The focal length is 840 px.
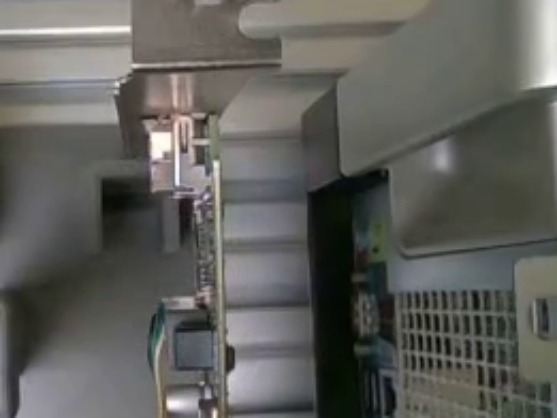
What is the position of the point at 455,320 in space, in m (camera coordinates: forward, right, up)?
(0.228, 0.045, -0.029)

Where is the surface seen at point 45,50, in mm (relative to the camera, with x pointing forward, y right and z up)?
(312, -88, 60)

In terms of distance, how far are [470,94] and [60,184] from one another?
16.6 centimetres

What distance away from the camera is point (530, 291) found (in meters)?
0.173

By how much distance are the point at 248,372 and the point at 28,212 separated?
0.333 feet

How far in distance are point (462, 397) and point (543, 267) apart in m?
0.063

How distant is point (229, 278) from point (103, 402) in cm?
6.6

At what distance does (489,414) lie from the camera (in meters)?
0.209

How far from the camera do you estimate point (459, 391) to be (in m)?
0.227

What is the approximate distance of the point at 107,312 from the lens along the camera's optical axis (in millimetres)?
300

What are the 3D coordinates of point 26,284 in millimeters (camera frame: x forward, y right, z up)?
(295, -91, -27)

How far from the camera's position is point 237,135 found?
32.4cm

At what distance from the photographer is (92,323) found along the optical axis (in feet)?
0.980

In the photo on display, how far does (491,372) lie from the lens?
208 millimetres

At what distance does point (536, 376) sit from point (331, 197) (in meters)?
0.144

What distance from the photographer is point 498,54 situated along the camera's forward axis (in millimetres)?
175

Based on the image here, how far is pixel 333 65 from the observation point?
334 mm

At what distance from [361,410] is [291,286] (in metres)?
0.052
